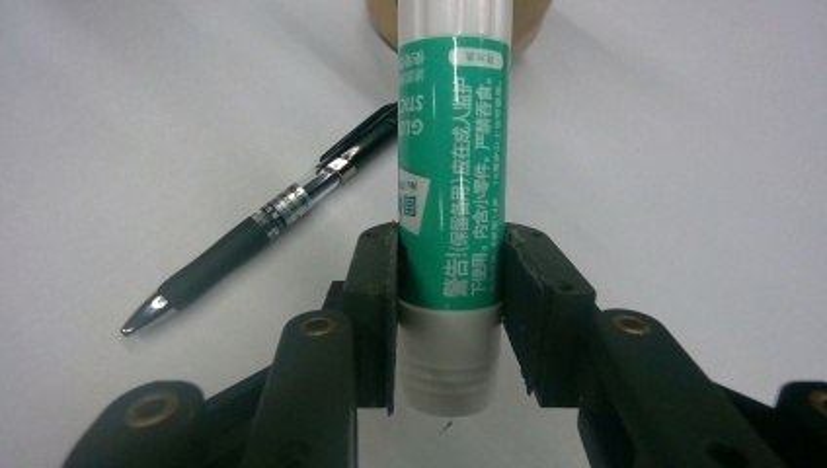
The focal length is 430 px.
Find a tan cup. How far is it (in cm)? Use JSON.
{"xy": [523, 38], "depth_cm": 18.4}
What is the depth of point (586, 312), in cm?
6.9
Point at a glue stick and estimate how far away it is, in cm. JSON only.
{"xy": [455, 32], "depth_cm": 7.7}
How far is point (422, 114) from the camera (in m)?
0.083
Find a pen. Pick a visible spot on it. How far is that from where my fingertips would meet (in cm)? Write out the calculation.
Where the fingertips would meet: pixel (446, 258), depth: about 11.2 cm
Pen: pixel (256, 231), depth: about 15.2 cm
Ahead = object depth - fingertip depth = 15.2 - 11.2 = 4.0 cm
Right of the fingertips: about -6.5 cm
Down from the fingertips: about -0.7 cm
Distance = sqrt(ahead^2 + right^2 + down^2) = sqrt(4.0^2 + (-6.5)^2 + (-0.7)^2) = 7.7 cm
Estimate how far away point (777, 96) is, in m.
0.234
